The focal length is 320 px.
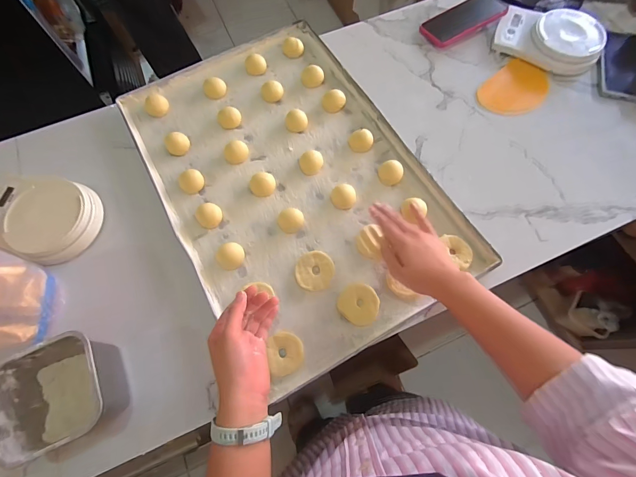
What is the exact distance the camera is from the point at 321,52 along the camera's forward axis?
2.132ft

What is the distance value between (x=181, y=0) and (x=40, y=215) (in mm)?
1853

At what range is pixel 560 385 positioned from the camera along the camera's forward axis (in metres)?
0.31

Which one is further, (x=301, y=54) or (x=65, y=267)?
(x=301, y=54)

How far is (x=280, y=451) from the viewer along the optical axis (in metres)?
1.06

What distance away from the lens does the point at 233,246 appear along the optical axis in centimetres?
50.0

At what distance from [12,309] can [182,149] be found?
1.101ft

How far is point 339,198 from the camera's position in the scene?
0.53 meters

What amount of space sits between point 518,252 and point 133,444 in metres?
0.62

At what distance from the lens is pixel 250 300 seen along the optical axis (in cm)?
40.1

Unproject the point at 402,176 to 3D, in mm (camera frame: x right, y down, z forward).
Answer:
(142, -104, 542)

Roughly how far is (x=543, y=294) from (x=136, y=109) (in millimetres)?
1370

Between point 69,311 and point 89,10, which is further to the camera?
point 89,10

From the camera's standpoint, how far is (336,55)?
65.0 centimetres

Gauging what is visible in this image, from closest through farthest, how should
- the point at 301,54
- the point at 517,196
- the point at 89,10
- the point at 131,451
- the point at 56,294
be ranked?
the point at 131,451 < the point at 56,294 < the point at 517,196 < the point at 301,54 < the point at 89,10

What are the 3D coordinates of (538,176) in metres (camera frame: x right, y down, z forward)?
(0.378, -0.107, 0.554)

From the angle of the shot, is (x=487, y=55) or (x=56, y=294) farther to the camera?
(x=487, y=55)

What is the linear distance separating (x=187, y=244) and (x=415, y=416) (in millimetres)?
423

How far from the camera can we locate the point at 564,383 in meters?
0.31

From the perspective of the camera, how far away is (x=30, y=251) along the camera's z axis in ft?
1.53

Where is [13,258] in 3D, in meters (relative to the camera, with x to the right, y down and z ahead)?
(-0.421, 0.028, 0.445)

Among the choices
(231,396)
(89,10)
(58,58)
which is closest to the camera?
(231,396)

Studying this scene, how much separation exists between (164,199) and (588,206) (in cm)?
69.9
